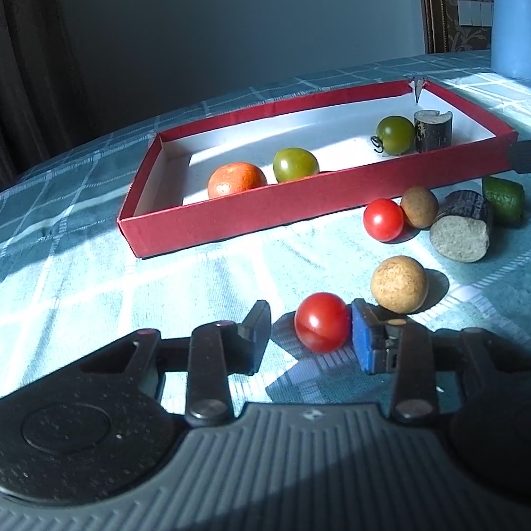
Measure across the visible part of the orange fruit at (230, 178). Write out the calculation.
Real size ≈ 4.1 cm
Edges: (207, 184), (262, 171)
Size in the image = √((262 - 207)² + (184 - 171)²) = 57 px
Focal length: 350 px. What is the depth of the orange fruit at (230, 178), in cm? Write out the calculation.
Depth = focal length · real size / size in the image = 350 · 4.1 / 57 = 25.2 cm
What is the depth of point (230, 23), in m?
1.00
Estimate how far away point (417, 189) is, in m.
0.22
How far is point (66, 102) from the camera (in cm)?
96.3
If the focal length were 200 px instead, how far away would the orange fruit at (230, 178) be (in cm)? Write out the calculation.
Depth = focal length · real size / size in the image = 200 · 4.1 / 57 = 14.4 cm
